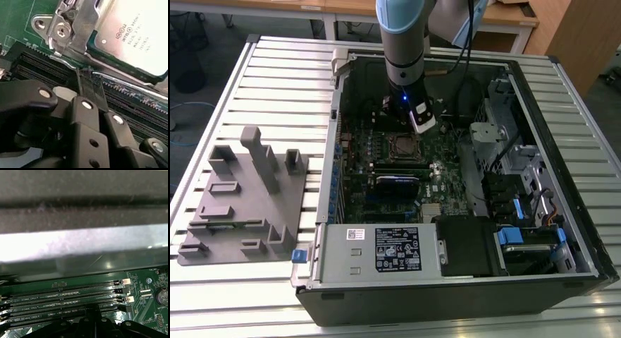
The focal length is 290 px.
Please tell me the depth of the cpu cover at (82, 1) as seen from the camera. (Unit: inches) approximately 5.1 inches
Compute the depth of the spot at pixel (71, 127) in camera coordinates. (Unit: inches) approximately 4.0 inches
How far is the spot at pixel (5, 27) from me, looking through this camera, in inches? approximately 6.1 inches
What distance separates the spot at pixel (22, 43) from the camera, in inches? approximately 6.2 inches
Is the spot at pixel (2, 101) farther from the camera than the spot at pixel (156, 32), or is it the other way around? the spot at pixel (156, 32)
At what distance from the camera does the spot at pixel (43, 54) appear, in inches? approximately 6.2 inches
